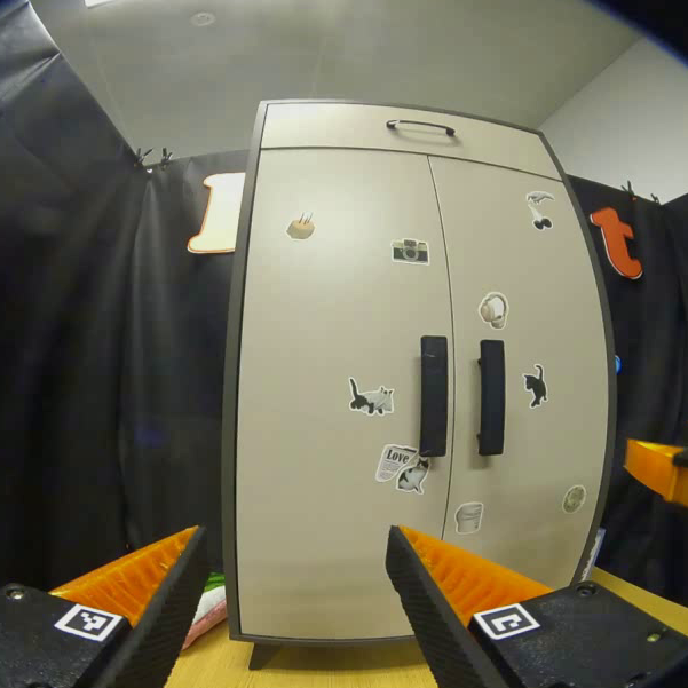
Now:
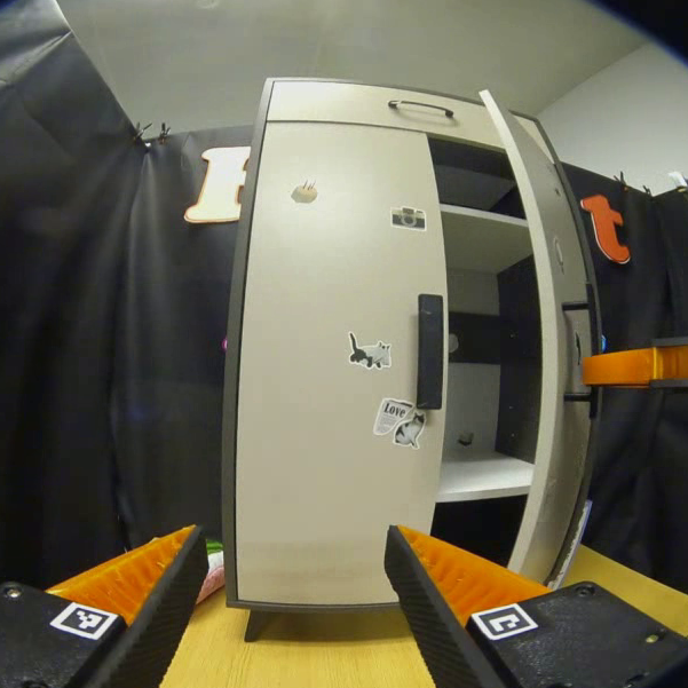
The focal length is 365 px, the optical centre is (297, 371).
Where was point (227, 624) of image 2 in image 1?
[230, 655]
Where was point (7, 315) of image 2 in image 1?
[9, 352]
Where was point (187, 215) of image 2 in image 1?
[190, 246]
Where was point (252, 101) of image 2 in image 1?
[248, 125]
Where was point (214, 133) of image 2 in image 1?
[216, 158]
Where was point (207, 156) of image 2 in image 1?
[209, 182]
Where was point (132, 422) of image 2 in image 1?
[140, 455]
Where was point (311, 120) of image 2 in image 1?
[306, 146]
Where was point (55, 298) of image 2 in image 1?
[58, 332]
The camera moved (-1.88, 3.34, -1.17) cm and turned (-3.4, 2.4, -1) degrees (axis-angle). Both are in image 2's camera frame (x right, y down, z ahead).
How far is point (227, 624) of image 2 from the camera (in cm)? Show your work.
Same point in image 1: (230, 655)
Lens distortion: too large to triangulate
Estimated depth: about 44.7 cm
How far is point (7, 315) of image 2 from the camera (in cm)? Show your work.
Same point in image 1: (9, 352)
Lens distortion: too large to triangulate
Estimated depth: about 46.9 cm
